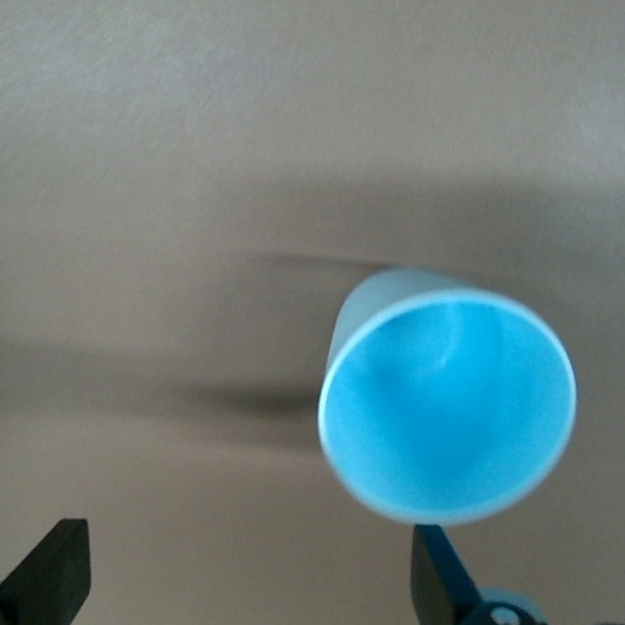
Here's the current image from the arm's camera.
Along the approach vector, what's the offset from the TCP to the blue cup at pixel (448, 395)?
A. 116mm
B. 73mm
B. 73mm
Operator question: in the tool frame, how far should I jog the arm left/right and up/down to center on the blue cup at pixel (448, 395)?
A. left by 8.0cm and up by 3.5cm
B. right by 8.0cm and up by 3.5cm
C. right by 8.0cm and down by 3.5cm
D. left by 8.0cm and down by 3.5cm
B. right by 8.0cm and up by 3.5cm
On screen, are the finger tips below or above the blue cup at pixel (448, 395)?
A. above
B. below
B. below
